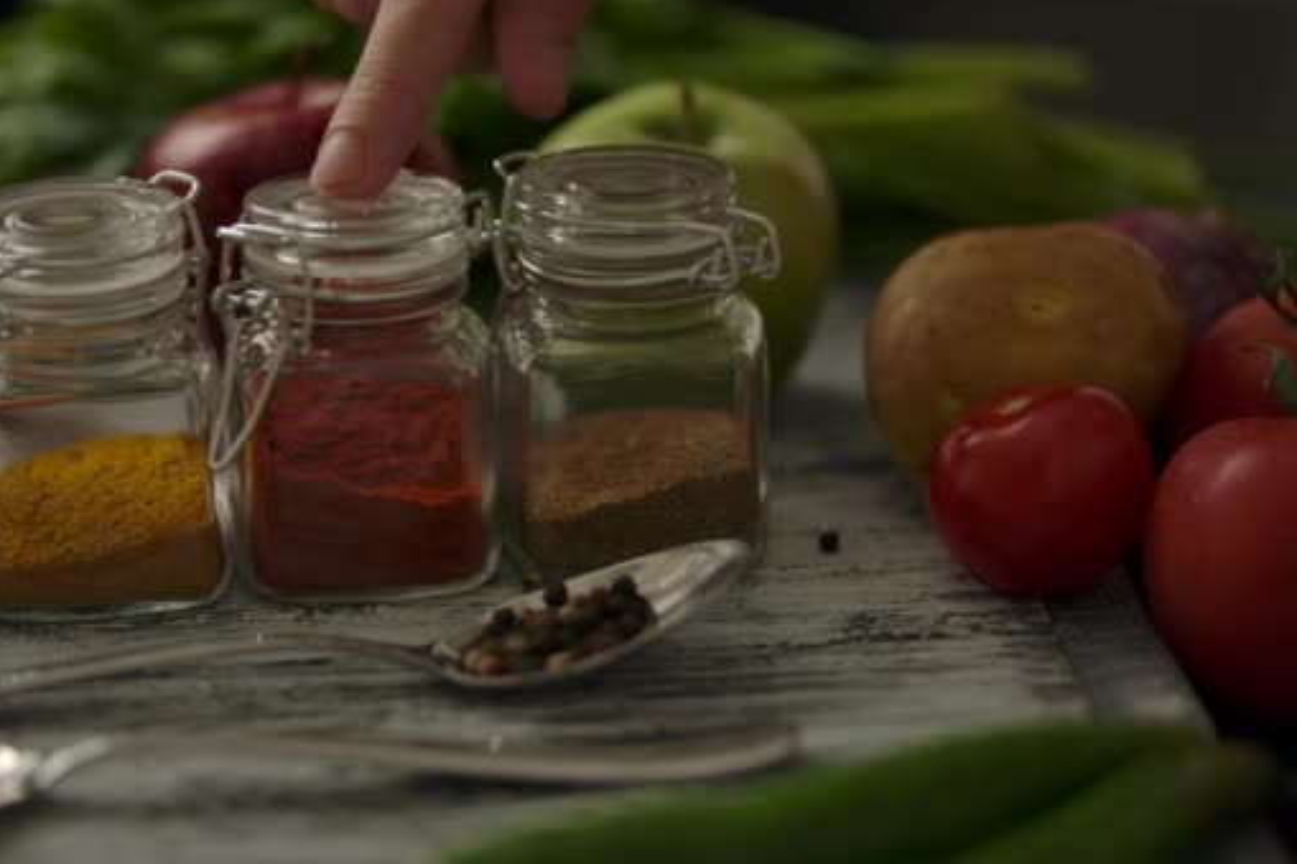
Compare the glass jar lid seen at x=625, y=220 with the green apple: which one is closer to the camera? The glass jar lid.
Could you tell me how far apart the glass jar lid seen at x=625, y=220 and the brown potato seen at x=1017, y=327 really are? 95 mm.
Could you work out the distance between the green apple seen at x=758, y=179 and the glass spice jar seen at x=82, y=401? 175 mm.
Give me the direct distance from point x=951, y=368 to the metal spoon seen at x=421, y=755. 170 mm.
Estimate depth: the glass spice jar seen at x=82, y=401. 604 mm.
